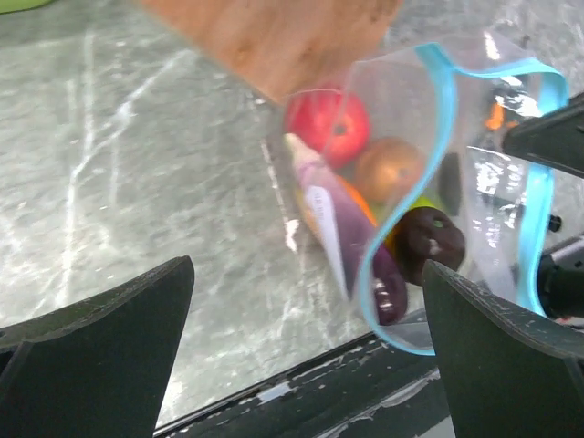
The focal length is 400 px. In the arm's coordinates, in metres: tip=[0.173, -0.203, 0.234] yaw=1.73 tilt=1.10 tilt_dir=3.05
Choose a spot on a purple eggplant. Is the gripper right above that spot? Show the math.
Purple eggplant: pixel (355, 228)
Spot straight below the gripper: (204, 274)
Offset right in the image ≈ 0.088 m
Offset up in the image ≈ 0.033 m
Image right, in the arm's axes = (cos(yaw), sin(yaw)) = (cos(1.73), sin(1.73)) = (-0.159, 0.987)
Image up, in the arm's axes = (-sin(yaw), cos(yaw)) = (-0.987, -0.159)
Move = offset right × image right + offset up × image up = 0.088 × (-0.159, 0.987) + 0.033 × (-0.987, -0.159) = (-0.047, 0.082) m
Target = tip + move = (0.173, -0.203) + (-0.047, 0.082) = (0.126, -0.121) m
Distance to move = √((-0.047)² + 0.082²) = 0.095 m
Lined up (within 0.02 m)? 0.095 ≥ 0.02, so no
